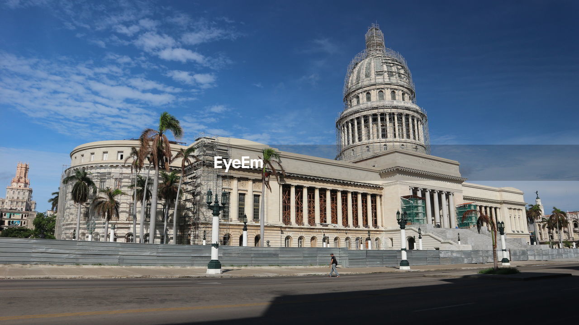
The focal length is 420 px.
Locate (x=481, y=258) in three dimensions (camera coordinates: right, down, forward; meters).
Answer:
(22.95, 11.52, 49.97)

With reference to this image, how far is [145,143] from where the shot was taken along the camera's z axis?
139 feet

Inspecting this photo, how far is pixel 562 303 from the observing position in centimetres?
1263

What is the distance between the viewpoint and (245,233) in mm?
48094

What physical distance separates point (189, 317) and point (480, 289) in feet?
40.9

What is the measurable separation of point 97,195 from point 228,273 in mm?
43133

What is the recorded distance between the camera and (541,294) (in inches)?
582

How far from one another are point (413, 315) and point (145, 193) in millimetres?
47172

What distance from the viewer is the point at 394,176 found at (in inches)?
3034

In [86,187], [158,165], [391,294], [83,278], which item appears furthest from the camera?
[86,187]

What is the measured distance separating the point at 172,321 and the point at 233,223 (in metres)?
50.4

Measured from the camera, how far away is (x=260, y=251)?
35.2 m

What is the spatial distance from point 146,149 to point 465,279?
1285 inches

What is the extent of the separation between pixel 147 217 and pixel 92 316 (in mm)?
56977

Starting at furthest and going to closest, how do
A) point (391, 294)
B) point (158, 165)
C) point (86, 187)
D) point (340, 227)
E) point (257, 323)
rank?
point (340, 227), point (86, 187), point (158, 165), point (391, 294), point (257, 323)

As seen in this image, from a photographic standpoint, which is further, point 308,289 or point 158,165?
point 158,165

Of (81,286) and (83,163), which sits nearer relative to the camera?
(81,286)

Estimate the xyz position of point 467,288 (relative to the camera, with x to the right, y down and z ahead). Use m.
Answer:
(7.38, 5.22, 17.28)

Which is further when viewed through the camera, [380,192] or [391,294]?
[380,192]

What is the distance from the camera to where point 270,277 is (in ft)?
84.9

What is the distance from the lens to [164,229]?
5909cm

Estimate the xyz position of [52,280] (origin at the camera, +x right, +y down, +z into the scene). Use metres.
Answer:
(-11.59, 5.75, 20.45)

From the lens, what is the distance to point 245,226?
47844mm
